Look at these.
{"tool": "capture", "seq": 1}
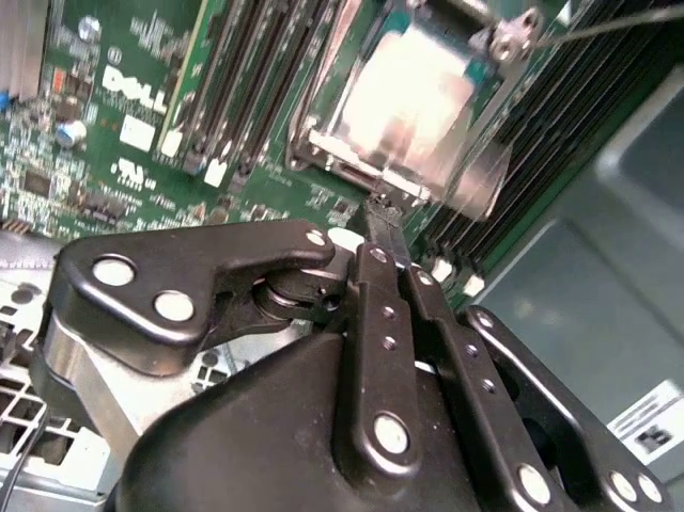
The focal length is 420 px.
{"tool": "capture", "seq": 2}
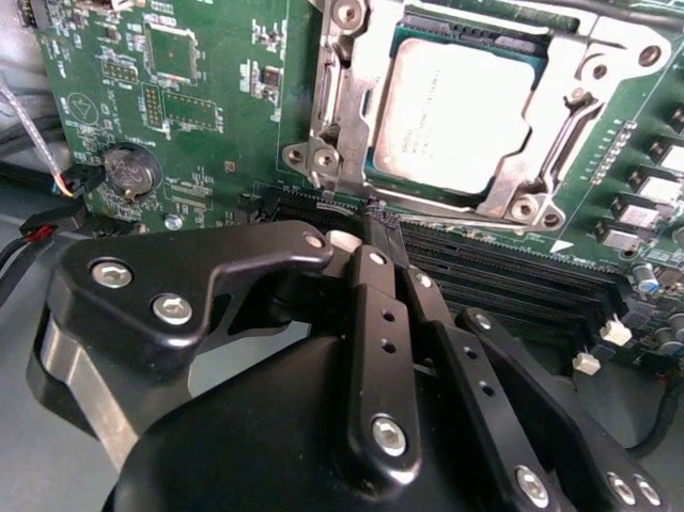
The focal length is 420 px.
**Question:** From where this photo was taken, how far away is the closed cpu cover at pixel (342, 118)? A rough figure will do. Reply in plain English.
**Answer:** About 13 cm.

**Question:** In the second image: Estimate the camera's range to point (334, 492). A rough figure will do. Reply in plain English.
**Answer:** I'd say 6 cm.

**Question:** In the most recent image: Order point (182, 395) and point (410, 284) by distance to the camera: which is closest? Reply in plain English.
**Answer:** I'd say point (182, 395).

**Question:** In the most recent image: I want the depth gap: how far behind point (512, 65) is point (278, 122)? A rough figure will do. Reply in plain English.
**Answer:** Just about 3 cm.

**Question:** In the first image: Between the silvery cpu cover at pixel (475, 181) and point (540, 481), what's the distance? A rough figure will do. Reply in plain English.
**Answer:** About 15 cm apart.

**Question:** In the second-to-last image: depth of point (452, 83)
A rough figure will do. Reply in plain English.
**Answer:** The camera is 17 cm from point (452, 83).

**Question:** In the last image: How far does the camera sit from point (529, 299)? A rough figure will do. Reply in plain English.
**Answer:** Depth: 17 cm.

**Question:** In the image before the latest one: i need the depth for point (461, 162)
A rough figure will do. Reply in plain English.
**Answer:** About 19 cm from the camera.

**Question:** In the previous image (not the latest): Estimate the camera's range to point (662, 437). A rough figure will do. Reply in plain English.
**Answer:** Point (662, 437) sits about 12 cm away.

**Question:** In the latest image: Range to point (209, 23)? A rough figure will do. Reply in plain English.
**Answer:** That's 13 cm.

